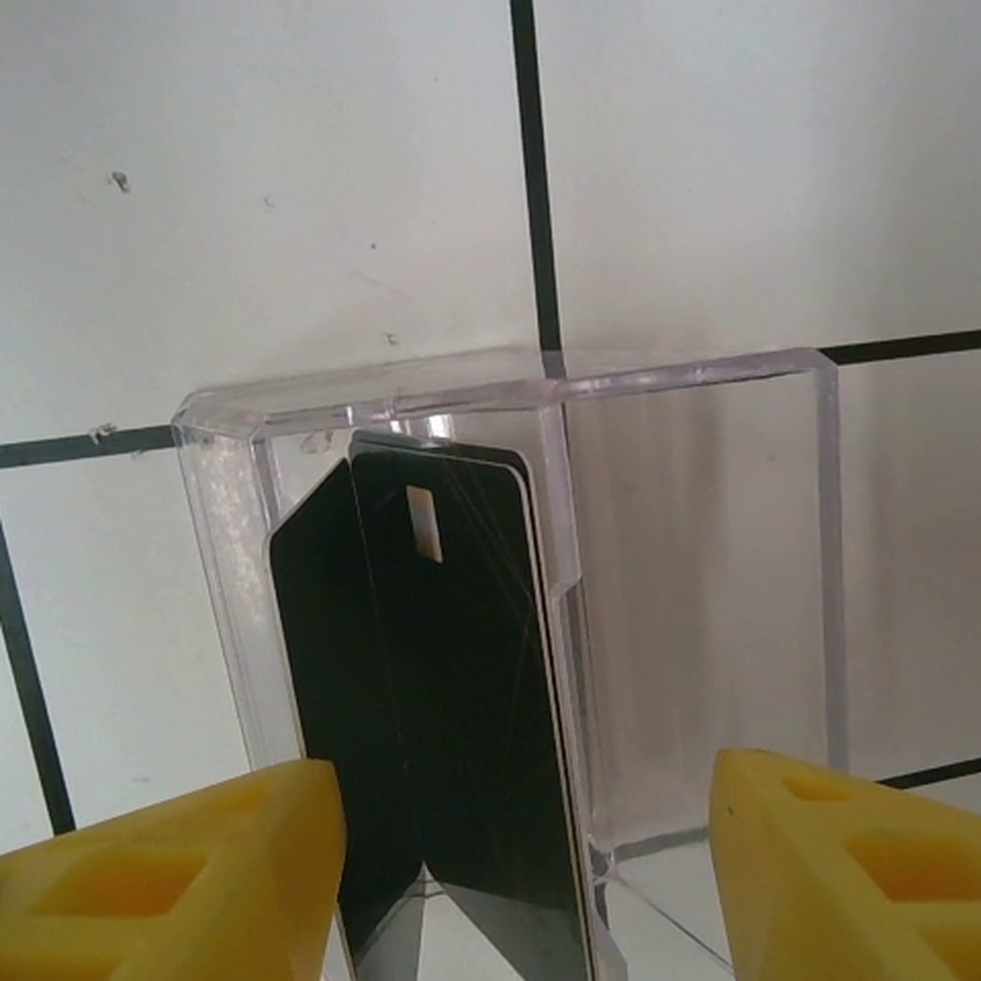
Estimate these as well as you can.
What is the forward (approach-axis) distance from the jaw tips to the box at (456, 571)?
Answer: Around 1 inch forward.
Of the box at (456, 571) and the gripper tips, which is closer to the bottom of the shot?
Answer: The gripper tips are nearer the bottom of the shot than the box at (456, 571).
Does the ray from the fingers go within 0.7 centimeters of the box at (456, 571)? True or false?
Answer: false
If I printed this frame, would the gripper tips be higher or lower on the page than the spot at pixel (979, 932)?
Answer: The gripper tips are higher in the frame.
